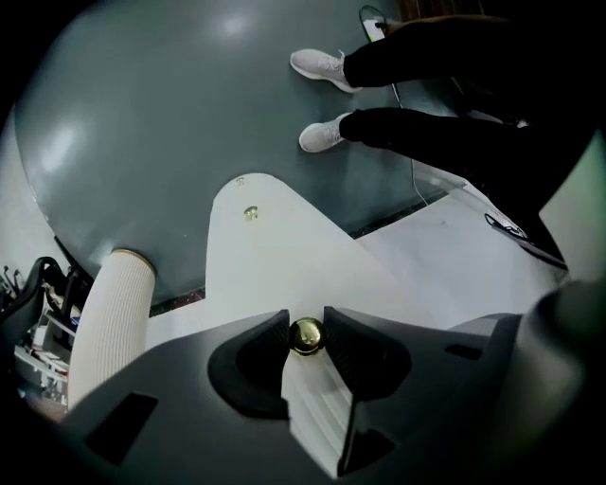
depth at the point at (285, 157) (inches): 21
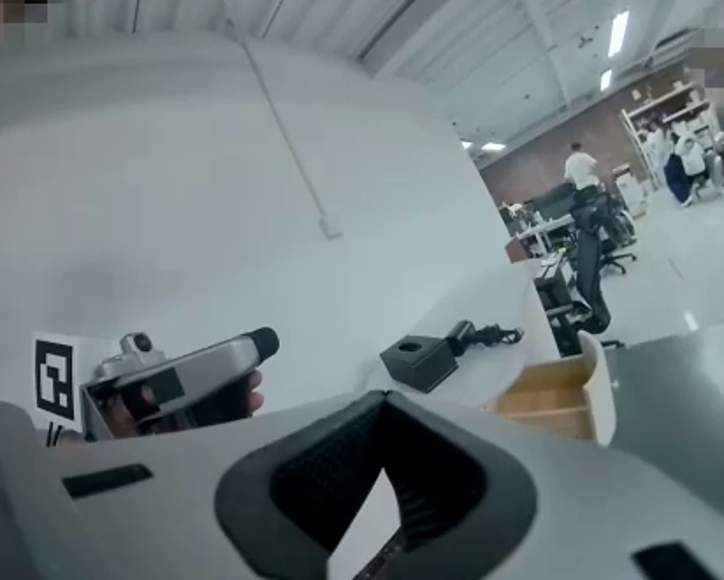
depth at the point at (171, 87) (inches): 32
